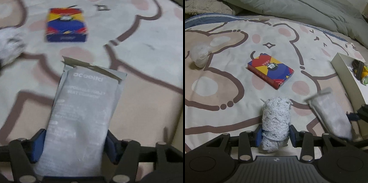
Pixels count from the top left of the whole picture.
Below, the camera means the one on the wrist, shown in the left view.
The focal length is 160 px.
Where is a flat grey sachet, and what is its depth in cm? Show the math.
Location: (83, 104)
Edges: (50, 115), (107, 130)
Size in the image = √((107 − 50)² + (130 − 115)²) = 59 px
Real size ≈ 4.8 cm
Depth = focal length × real size / size in the image = 160 × 4.8 / 59 = 13.0 cm
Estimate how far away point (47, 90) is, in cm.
18.0
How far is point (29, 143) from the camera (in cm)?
10.3
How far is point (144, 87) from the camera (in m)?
0.195
